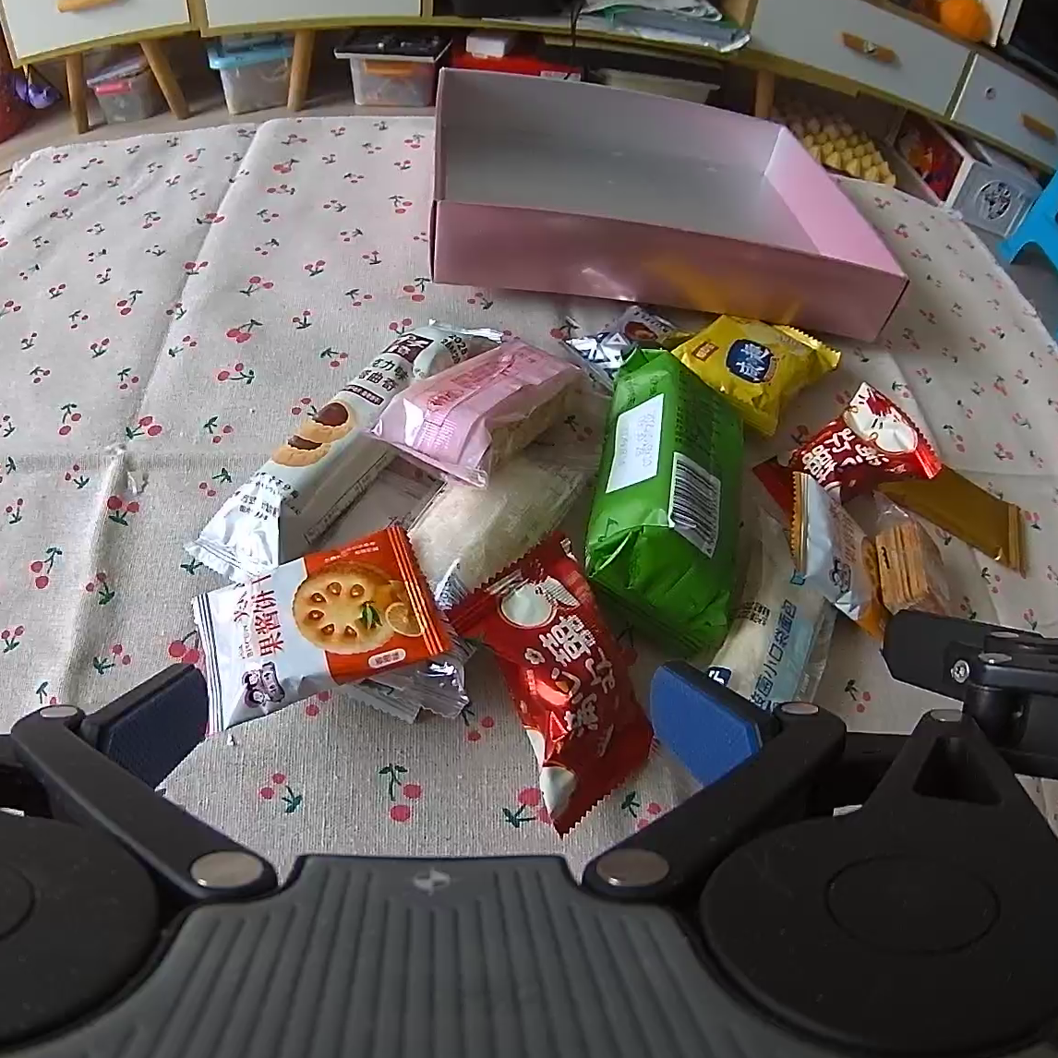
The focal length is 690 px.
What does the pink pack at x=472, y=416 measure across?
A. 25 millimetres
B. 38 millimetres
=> B.
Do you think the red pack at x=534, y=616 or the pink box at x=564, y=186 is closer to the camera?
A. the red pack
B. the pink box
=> A.
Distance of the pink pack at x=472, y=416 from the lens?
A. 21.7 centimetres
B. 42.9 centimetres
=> A.
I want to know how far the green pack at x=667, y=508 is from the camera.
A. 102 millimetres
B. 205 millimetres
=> B.
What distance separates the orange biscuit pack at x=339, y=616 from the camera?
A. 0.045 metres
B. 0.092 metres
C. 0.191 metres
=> C.
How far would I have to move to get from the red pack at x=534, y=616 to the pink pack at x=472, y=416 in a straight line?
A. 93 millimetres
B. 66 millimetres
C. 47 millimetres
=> B.
